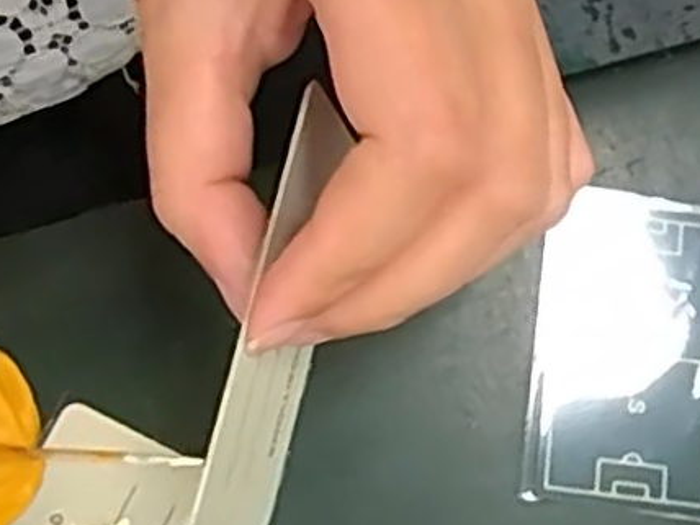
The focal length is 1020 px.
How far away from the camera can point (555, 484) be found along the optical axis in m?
0.283

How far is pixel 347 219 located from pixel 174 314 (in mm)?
138

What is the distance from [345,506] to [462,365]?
0.050m

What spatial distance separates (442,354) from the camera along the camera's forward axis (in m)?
0.291

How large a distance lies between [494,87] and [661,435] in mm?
156

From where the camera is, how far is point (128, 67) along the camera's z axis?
0.429 meters

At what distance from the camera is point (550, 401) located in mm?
287

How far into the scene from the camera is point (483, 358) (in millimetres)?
290

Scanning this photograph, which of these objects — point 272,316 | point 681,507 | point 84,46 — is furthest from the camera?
point 84,46

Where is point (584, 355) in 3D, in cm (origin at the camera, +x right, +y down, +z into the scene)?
(6.6, 2.6, 28.7)

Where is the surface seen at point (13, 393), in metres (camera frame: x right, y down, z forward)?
(-0.055, 0.021, 0.171)

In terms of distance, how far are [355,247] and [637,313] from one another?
6.03 inches

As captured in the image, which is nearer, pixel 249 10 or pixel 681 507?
pixel 249 10

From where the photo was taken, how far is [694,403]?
28.4cm

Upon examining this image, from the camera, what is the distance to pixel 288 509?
0.285 m

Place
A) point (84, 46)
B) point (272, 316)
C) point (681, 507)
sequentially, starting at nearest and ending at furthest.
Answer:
point (272, 316)
point (681, 507)
point (84, 46)

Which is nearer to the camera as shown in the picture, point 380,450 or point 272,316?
point 272,316

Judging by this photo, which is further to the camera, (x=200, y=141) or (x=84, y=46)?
(x=84, y=46)

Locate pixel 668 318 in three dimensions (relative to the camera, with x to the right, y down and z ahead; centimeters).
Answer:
(9.0, 1.6, 28.8)

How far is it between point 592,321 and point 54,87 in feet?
0.781

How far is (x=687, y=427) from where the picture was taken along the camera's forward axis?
28.3 centimetres

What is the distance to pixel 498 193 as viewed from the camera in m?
0.162

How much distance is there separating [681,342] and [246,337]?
0.159m
